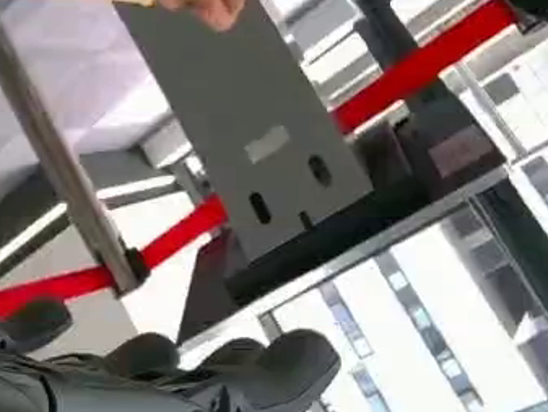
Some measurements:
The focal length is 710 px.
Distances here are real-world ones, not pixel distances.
measured distance pixel 490,298 to pixel 343,220: 3.08 meters
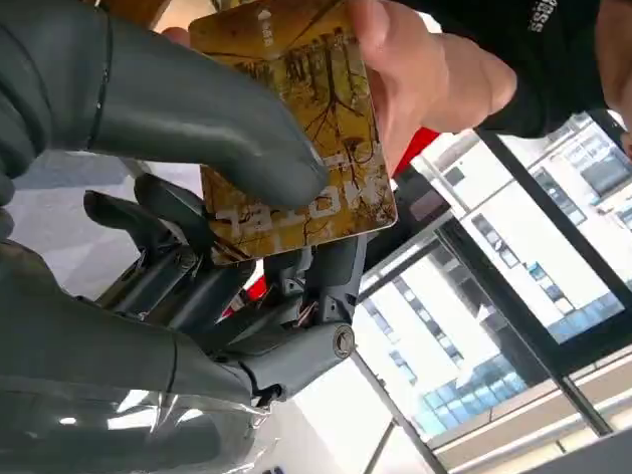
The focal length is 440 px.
measured distance pixel 71,196 to pixel 301,461: 2.34 meters
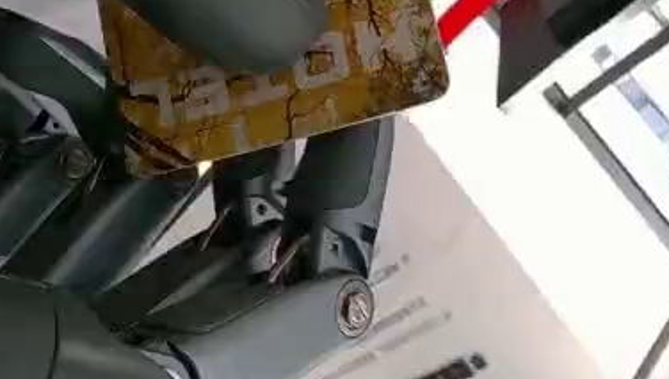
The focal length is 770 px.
measured distance pixel 582,363 to pixel 427,314: 0.69 meters
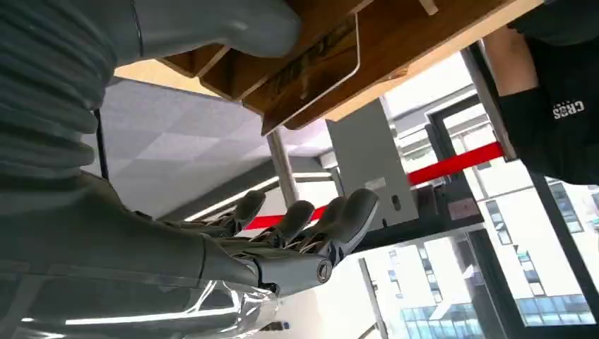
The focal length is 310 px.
measured distance pixel 367,126 to pixel 190,114: 1.37 meters
